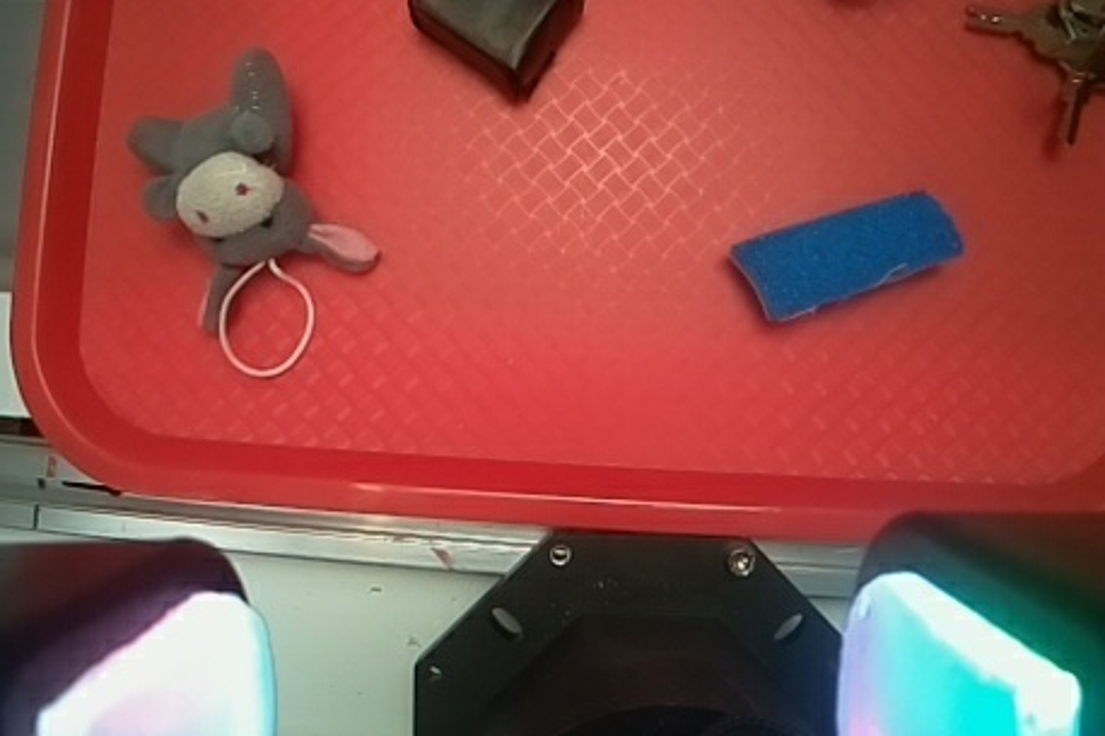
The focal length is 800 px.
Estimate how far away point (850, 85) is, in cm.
28.5
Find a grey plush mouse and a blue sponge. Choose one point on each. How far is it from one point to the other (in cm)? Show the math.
Grey plush mouse: pixel (237, 184), depth ≈ 26.2 cm
Blue sponge: pixel (848, 256), depth ≈ 26.6 cm
Offset across the image ≈ 20.5 cm
Depth offset = 26.6 - 26.2 = 0.4 cm
Total distance = √(offset across the image² + depth offset²) = √(20.5² + 0.4²) = 20.5 cm
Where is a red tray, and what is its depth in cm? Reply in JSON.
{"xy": [594, 440], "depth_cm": 27.9}
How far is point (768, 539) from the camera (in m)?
0.268
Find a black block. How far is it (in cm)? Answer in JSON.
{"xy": [493, 1], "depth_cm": 26.8}
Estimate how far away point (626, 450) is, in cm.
27.9
